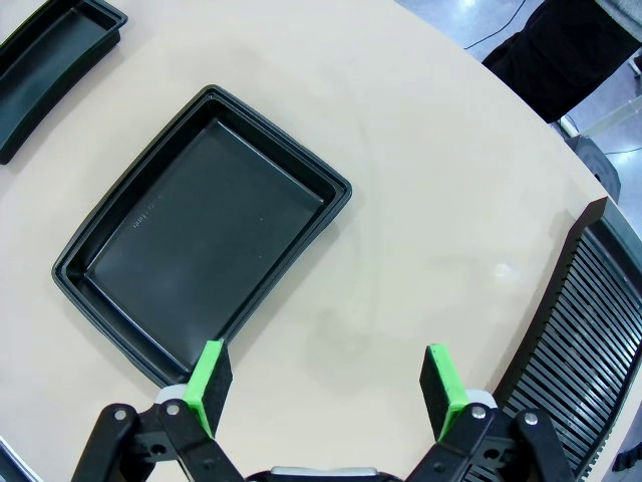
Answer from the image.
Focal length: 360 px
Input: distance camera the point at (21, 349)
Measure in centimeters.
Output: It's 22.1 centimeters away.
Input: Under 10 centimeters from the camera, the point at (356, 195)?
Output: No.
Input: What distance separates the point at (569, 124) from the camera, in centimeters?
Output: Its depth is about 147.3 centimeters.
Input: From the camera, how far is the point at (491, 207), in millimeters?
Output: About 306 millimeters.
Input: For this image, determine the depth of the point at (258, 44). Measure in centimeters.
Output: 29.7 centimeters.
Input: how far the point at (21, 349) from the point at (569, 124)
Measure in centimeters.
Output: About 212.7 centimeters, straight-line.
